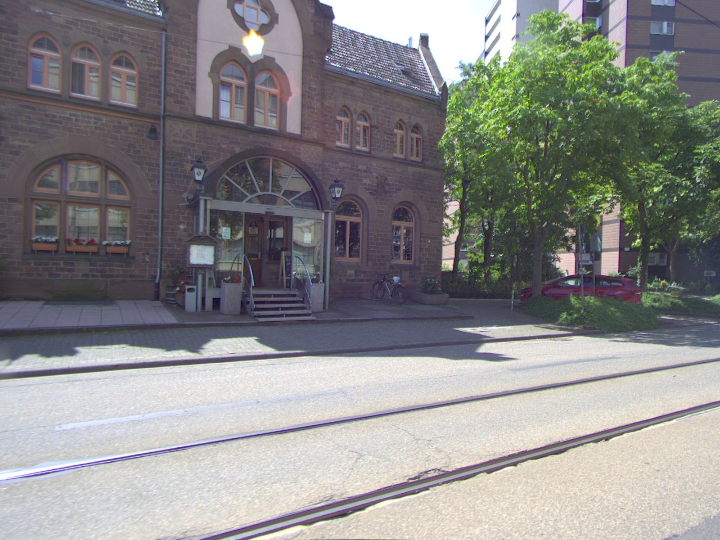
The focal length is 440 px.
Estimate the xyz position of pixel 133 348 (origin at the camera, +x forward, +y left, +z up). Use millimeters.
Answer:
(7729, 3954, -1306)

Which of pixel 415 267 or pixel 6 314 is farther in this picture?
pixel 415 267

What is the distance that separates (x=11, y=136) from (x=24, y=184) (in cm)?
118

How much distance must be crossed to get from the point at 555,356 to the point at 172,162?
11.3 m

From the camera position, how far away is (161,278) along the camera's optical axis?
41.5ft

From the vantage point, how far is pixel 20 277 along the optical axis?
11.5 m

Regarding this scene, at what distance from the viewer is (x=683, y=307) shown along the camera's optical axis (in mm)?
19257

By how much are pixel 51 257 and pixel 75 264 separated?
572mm

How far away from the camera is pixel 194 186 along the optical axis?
1332 cm

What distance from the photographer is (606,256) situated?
45.4 metres

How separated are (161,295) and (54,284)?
262 centimetres

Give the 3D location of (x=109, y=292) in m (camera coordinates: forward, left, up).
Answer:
(12.53, 7.10, -0.60)

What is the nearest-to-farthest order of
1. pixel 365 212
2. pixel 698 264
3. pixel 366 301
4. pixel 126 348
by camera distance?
1. pixel 126 348
2. pixel 366 301
3. pixel 365 212
4. pixel 698 264

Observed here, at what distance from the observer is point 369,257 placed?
55.7 ft

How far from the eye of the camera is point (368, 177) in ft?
55.5

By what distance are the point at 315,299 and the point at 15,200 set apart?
813 centimetres

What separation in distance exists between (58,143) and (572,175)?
16193 mm

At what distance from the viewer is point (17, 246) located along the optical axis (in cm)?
1151

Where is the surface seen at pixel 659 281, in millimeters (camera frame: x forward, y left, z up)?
(40682, -27532, -960)

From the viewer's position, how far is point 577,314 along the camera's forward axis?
13.9 m

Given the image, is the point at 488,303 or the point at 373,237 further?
the point at 488,303

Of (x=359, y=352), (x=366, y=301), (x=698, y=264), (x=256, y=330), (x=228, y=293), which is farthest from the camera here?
(x=698, y=264)

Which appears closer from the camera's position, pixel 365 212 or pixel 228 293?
pixel 228 293
